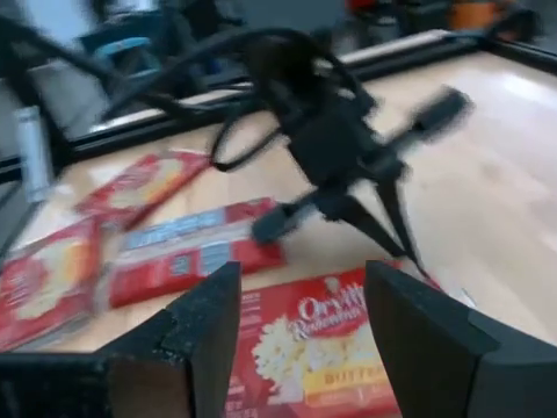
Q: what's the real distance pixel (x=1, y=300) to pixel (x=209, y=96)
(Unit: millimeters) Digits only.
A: 516
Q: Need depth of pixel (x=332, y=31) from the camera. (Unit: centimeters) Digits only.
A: 23.3
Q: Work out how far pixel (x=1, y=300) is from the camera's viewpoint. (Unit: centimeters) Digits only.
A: 34.6
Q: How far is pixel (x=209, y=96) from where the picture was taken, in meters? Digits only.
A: 0.739
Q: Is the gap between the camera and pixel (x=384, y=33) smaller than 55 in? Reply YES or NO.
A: NO
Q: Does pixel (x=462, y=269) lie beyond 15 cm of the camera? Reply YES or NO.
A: YES
